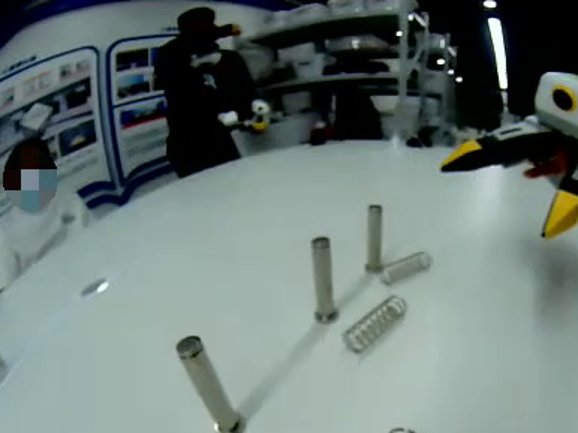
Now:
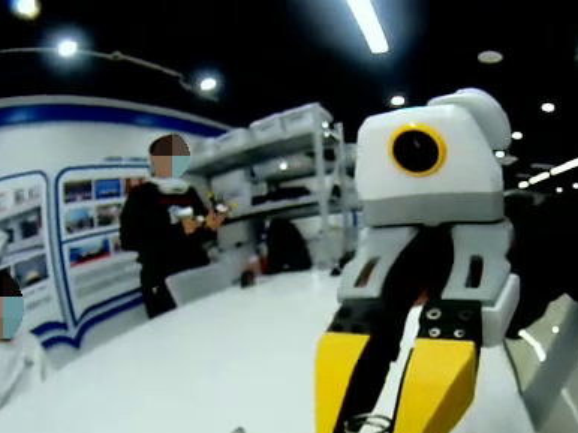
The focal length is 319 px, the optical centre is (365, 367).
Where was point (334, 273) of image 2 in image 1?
[411, 144]
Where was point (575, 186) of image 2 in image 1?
out of view
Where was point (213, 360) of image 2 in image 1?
[299, 187]
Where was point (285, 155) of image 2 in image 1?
[360, 34]
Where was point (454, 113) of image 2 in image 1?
moved
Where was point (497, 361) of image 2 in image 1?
out of view
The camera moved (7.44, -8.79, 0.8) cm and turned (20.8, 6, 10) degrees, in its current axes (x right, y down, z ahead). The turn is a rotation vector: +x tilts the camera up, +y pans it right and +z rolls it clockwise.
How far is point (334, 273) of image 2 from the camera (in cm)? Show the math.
Same point in image 1: (411, 144)
Lens distortion: too large to triangulate
Depth by eye ≈ 139.7 cm
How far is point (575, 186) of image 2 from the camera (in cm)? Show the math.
Same point in image 1: out of view, so can't triangulate
Depth by eye ≈ 418.1 cm
